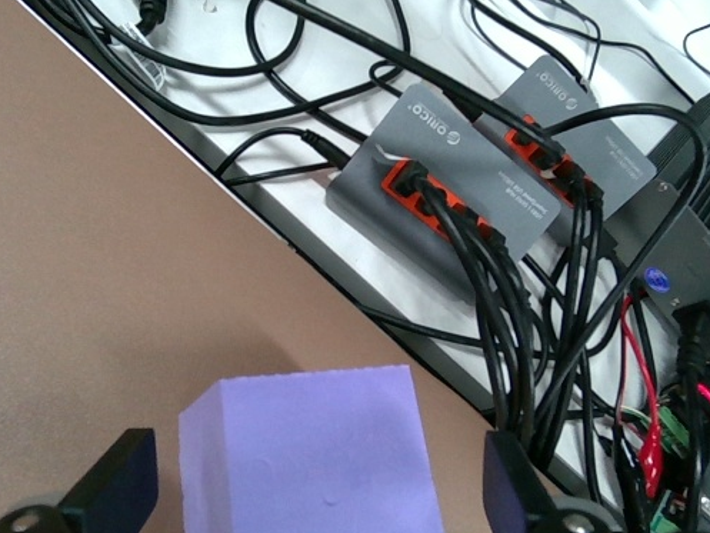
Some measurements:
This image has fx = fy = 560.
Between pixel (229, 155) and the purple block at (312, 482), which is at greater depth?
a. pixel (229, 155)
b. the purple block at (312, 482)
a.
